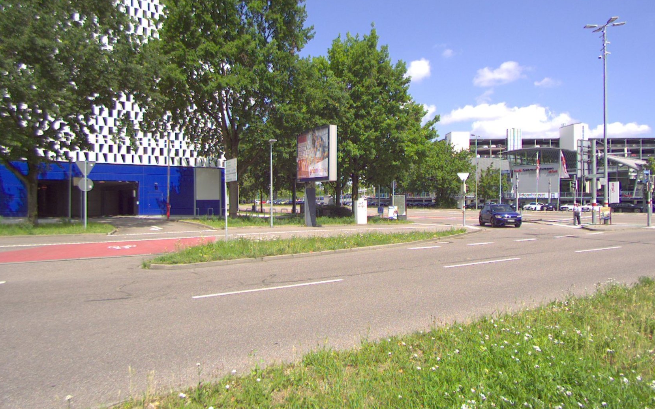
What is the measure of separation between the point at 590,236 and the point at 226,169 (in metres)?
14.9

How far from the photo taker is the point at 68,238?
47.5 ft

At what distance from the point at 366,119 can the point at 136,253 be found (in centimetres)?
2098

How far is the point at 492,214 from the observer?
28.4 m

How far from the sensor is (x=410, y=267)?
8.92 meters

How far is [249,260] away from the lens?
10051mm

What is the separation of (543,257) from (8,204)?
35.8 meters

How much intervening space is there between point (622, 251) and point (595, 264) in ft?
11.1

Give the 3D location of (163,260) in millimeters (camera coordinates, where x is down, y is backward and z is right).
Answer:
(1353, -9610, -4110)

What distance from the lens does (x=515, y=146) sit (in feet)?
266

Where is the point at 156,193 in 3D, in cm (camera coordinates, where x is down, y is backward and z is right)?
(-95, -3584, -1602)

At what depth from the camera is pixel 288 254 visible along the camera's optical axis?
37.3 feet

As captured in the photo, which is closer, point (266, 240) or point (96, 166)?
point (266, 240)

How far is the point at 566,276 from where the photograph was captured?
765cm

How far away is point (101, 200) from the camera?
40133mm

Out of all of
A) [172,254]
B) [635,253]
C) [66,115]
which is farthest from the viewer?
[66,115]

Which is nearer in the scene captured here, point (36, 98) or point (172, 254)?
point (172, 254)

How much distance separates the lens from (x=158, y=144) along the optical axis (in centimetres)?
4047

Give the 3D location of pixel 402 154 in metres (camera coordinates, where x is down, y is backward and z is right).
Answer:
(-3.84, -31.50, 6.05)

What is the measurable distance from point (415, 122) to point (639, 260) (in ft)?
84.2

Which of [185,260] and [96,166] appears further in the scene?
[96,166]

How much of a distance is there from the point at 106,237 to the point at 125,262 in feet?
19.2

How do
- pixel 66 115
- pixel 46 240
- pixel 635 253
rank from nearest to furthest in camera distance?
pixel 635 253 < pixel 46 240 < pixel 66 115
